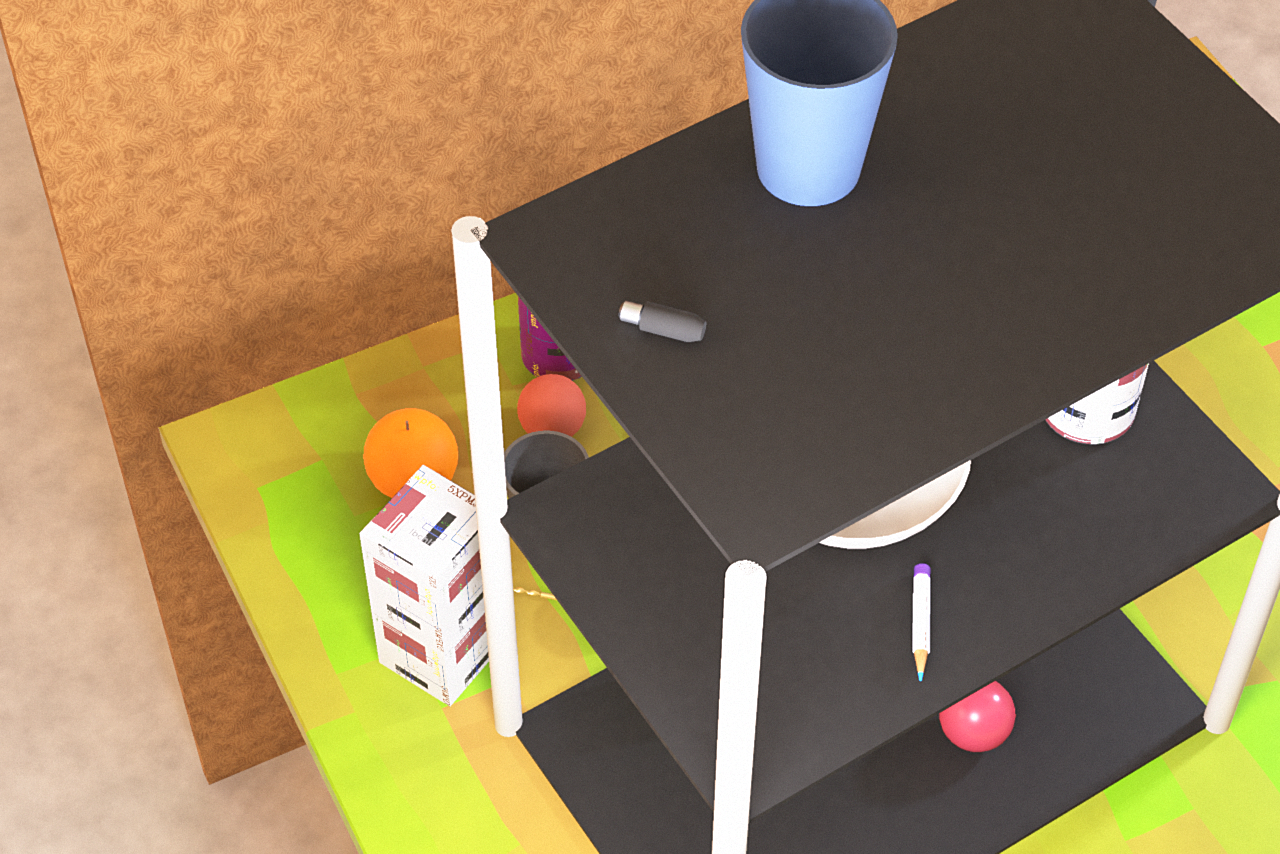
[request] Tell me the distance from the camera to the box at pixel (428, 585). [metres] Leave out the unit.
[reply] 1.87
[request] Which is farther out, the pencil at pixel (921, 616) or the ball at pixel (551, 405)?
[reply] ball
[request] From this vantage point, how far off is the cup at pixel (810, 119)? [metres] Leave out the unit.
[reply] 1.46
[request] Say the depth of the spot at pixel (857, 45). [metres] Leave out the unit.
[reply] 1.51
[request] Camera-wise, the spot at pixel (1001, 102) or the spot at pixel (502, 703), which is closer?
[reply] spot at pixel (1001, 102)
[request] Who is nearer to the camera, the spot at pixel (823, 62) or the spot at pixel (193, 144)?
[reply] spot at pixel (823, 62)
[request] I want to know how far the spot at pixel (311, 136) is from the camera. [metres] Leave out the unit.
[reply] 2.28
